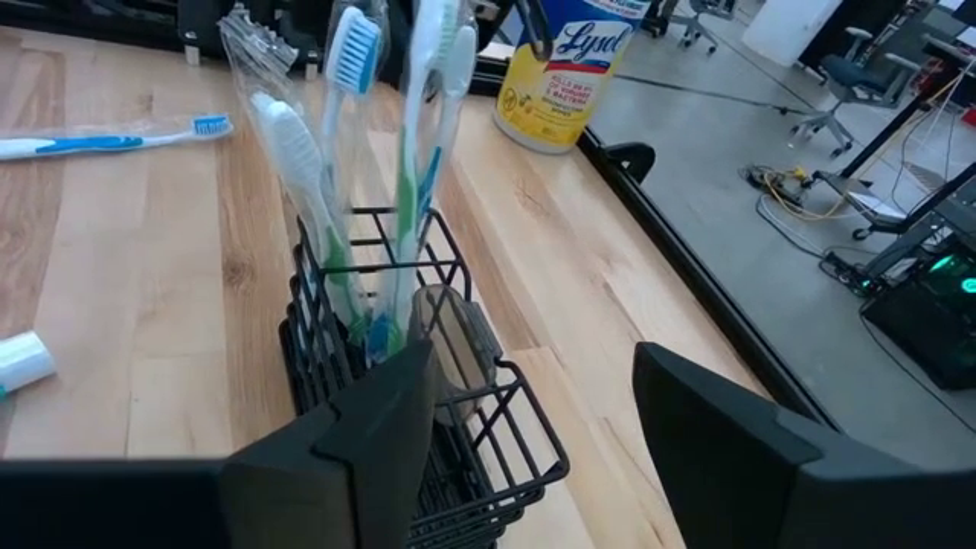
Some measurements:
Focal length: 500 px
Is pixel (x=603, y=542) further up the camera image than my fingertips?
no
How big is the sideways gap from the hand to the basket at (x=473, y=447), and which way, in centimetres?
1.8 to the left
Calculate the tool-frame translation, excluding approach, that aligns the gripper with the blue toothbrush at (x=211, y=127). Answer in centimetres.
23.8 to the left; 2.9 up
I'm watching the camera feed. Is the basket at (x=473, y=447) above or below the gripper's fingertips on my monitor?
below
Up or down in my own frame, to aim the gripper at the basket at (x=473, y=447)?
down
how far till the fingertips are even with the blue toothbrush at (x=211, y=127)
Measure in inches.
12.7
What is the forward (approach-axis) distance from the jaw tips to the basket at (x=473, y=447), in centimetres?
11.5
